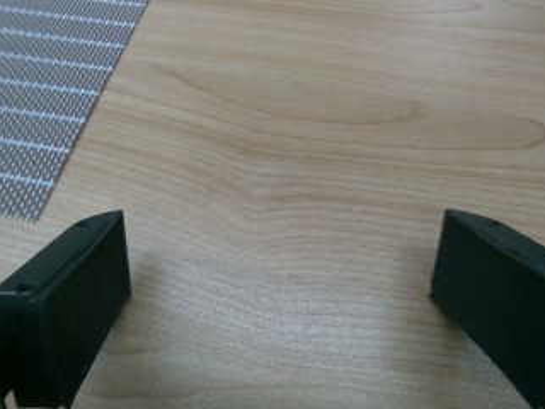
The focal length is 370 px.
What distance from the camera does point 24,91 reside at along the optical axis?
128 mm

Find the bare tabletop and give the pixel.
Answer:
[332, 128]

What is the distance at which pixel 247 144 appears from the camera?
122mm

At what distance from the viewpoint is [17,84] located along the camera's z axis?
12.9 cm

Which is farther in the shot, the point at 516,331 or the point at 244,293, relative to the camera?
the point at 244,293

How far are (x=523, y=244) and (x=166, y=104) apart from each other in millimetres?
110

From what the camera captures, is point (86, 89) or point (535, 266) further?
point (86, 89)

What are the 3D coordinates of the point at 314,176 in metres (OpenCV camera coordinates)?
(0.013, -0.009, 0.118)

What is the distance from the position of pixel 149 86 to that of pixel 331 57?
69 millimetres

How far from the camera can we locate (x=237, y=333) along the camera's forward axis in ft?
0.315

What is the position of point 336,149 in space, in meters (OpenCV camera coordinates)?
(0.021, -0.018, 0.123)

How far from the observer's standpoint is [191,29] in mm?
145

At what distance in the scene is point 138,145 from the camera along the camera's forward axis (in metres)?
0.120

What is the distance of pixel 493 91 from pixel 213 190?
106mm

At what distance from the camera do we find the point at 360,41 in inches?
5.73

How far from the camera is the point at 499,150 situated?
12.5 cm

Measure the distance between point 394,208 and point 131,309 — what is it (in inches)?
3.18

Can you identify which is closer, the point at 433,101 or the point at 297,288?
the point at 297,288
